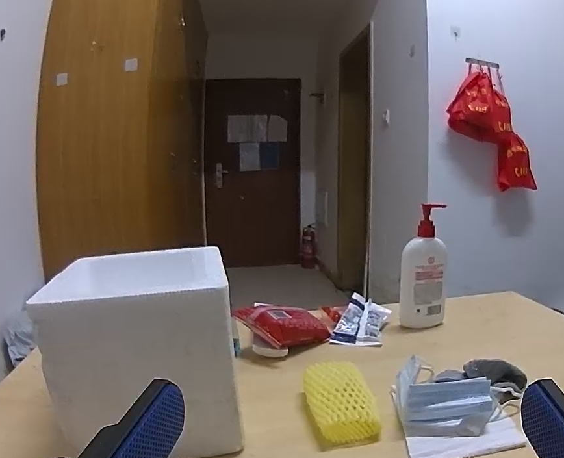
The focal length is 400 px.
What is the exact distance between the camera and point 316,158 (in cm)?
427.2

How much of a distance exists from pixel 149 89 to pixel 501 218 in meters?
1.816

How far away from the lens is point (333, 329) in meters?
0.616

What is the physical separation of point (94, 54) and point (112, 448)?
1.974 metres

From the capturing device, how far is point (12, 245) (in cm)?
142.4

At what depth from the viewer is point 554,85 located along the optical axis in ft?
5.778

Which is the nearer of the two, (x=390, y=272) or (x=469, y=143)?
(x=469, y=143)

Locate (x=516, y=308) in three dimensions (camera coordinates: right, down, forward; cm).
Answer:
(44.1, 14.8, 65.4)

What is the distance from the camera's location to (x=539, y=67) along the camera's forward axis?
1739 mm

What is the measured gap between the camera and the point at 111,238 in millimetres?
1737

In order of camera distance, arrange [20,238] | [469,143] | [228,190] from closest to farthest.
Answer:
[20,238] → [469,143] → [228,190]

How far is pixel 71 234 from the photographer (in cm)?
171.4

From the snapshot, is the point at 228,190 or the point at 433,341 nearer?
the point at 433,341

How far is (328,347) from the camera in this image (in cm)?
55.4

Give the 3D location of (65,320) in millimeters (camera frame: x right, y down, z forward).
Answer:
(-175, 66, 279)

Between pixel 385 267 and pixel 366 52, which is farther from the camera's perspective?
pixel 366 52

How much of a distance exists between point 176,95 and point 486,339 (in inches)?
93.53

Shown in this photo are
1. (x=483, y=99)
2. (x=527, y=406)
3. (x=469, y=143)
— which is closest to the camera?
(x=527, y=406)

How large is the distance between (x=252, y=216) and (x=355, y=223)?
4.688 ft

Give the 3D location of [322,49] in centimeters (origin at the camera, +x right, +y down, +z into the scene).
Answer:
(36.4, -190.4, 393.4)

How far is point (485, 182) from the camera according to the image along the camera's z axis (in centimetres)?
177.9

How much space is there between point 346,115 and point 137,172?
200.8 centimetres

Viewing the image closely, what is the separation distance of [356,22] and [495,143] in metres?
1.643
